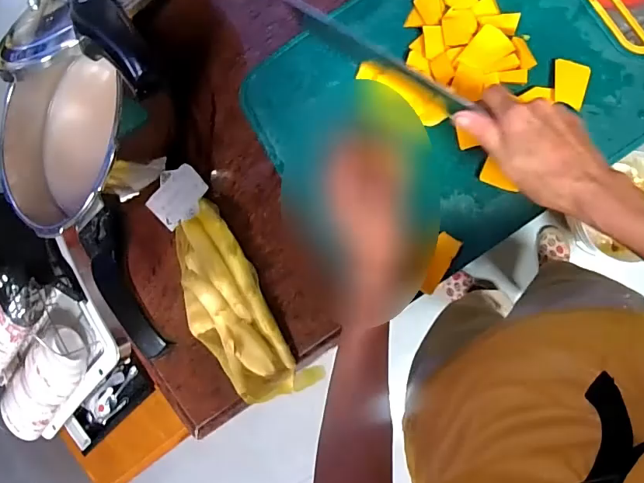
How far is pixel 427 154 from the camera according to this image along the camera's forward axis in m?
0.442

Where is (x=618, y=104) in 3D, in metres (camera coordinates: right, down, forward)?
(0.284, -0.139, 0.390)

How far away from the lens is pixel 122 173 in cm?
50.7

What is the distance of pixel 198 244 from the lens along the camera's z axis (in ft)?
1.666

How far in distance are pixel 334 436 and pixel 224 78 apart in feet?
1.250

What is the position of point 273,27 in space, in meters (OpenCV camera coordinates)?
(-0.070, -0.231, 0.501)

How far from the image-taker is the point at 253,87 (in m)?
0.501

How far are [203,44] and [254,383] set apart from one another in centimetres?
37.9

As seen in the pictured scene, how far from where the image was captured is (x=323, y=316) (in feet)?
1.621

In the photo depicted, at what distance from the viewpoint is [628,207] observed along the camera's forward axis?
0.875 ft

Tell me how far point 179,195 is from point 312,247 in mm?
157

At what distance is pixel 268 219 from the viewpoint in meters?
0.509

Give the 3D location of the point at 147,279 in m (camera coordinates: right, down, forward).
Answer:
(-0.217, 0.045, 0.554)

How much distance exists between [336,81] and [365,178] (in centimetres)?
10.3

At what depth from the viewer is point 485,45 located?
1.317ft

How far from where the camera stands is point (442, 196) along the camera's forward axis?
0.443 metres
